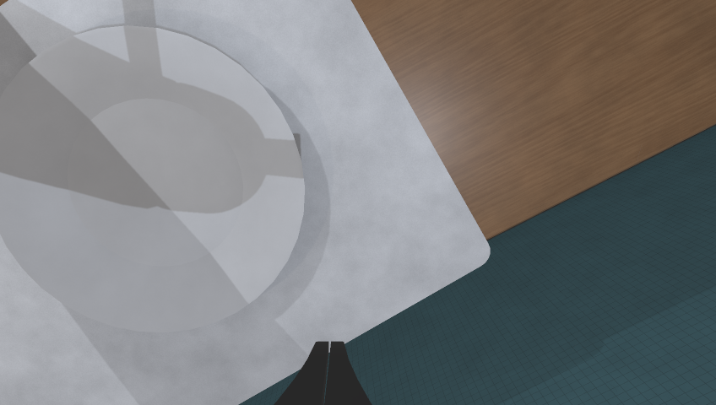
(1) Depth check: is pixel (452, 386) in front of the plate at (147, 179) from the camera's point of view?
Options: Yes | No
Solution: No
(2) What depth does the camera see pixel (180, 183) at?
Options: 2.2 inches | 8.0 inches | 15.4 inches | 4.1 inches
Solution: 15.4 inches
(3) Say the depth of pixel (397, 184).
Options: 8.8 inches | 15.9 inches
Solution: 15.9 inches
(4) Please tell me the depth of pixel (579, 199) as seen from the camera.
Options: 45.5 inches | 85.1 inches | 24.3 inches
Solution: 45.5 inches
